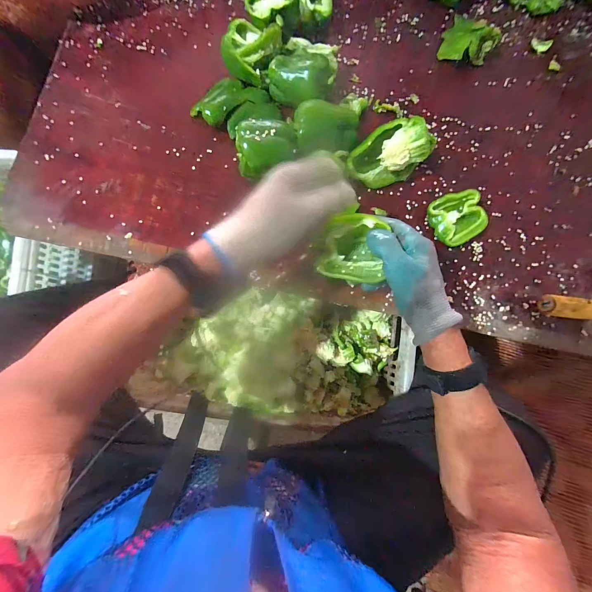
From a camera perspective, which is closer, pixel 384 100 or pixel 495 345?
pixel 384 100

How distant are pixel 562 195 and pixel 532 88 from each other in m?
0.194

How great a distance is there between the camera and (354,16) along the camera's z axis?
476 millimetres

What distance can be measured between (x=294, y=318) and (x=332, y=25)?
20.25 inches

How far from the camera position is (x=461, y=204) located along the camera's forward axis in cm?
41.7

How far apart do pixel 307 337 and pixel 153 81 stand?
511 mm

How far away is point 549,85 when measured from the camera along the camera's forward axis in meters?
0.467

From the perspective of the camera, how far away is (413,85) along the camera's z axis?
1.524 feet

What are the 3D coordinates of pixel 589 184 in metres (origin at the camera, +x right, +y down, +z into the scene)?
(0.479, -0.182, 0.447)

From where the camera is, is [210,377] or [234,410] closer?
[234,410]

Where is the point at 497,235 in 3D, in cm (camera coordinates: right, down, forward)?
(32.1, -9.6, 43.7)

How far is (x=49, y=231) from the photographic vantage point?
416 mm

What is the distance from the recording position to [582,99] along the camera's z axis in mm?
462

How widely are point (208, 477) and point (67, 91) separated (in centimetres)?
62.6

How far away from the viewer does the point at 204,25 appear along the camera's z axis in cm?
47.1

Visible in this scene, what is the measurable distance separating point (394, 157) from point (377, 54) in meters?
0.230

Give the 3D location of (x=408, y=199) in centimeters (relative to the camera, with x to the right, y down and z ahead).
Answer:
(18.2, -15.7, 44.5)

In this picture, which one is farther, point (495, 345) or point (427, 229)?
point (495, 345)

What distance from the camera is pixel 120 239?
0.420m

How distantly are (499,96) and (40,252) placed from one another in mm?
896

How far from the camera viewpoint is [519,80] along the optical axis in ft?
1.539
